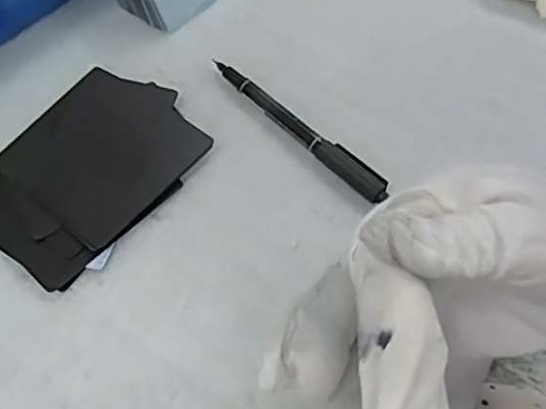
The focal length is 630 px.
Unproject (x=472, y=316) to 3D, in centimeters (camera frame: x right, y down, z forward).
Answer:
(7.5, 4.2, 24.2)

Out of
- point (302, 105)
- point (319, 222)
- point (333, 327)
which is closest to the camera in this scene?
point (333, 327)

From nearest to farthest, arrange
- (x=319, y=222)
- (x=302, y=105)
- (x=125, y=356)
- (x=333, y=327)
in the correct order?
(x=333, y=327) < (x=125, y=356) < (x=319, y=222) < (x=302, y=105)

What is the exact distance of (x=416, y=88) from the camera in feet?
1.290

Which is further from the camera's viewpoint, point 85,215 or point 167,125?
point 167,125

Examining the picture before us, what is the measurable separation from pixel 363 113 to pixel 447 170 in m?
0.060

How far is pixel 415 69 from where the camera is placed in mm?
401

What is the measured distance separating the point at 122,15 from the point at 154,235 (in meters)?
0.165

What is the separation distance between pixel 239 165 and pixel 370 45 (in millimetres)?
131

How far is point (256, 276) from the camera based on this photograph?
314 millimetres

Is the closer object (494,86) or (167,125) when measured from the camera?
(167,125)

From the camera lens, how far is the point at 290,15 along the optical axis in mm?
412

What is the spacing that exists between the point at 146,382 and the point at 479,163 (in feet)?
0.717

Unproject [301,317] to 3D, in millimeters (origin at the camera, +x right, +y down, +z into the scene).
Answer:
(9, 37, 214)

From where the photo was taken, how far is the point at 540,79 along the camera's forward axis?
39.4 centimetres

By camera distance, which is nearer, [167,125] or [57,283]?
[57,283]

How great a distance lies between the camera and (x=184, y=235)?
32.3 cm

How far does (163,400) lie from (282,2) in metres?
0.267

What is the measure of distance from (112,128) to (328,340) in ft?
0.630

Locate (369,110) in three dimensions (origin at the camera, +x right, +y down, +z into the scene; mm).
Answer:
(59, -58, 382)

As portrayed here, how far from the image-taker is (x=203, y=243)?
1.055 feet

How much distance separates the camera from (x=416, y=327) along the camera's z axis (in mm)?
192

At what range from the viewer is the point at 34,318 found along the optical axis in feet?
0.970
